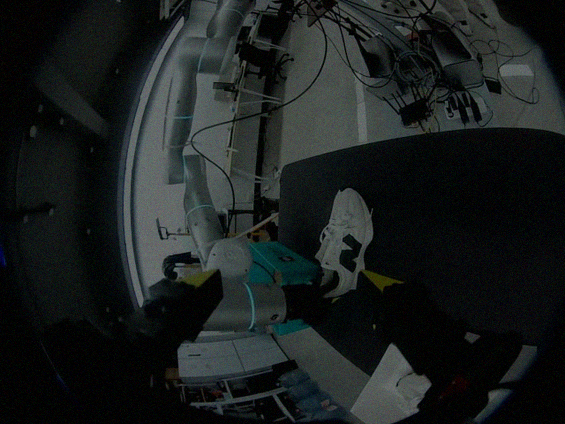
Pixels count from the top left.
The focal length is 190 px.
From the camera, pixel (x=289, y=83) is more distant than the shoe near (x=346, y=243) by two hundred sixteen centimetres.
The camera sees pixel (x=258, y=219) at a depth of three hundred thirty-five centimetres.
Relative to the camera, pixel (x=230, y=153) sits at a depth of two hundred seventy-three centimetres.
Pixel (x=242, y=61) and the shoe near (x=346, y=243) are three hundred ninety-two centimetres apart.
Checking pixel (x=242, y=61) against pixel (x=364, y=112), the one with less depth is pixel (x=364, y=112).
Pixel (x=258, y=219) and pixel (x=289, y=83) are two hundred forty-six centimetres apart.
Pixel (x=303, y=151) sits two hundred twenty-three centimetres from the camera.
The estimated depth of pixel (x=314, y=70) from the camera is one hundred ninety-four centimetres.
